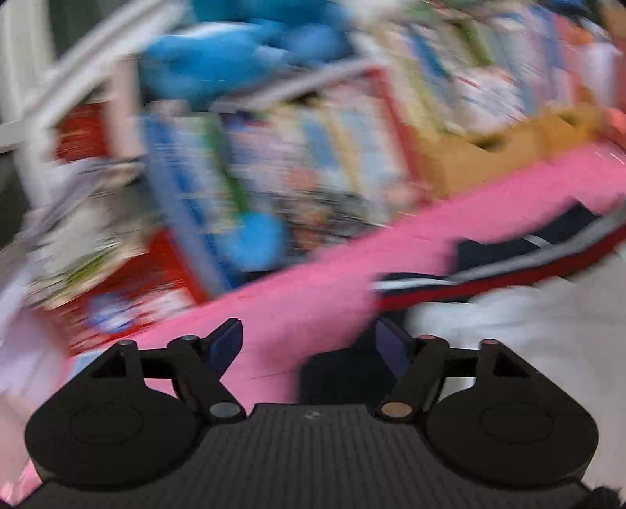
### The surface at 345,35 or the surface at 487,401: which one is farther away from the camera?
the surface at 345,35

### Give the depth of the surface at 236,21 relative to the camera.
31.1 centimetres

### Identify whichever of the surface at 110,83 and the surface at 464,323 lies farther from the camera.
the surface at 110,83

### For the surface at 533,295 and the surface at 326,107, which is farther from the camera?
the surface at 326,107

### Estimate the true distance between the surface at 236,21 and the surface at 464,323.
45.2 centimetres

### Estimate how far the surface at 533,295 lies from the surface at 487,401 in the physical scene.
13.8 centimetres

